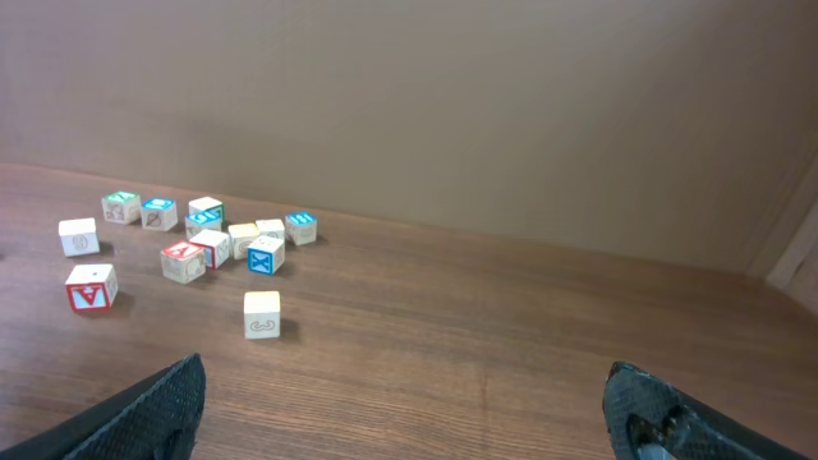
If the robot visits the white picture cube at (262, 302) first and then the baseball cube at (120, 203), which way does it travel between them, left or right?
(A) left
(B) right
(A) left
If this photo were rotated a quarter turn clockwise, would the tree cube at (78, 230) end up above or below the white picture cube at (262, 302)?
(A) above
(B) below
(A) above
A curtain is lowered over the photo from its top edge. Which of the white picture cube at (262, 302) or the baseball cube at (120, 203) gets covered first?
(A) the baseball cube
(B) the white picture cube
(A) the baseball cube
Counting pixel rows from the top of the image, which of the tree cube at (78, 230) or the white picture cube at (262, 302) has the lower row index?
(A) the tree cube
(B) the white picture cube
(A) the tree cube
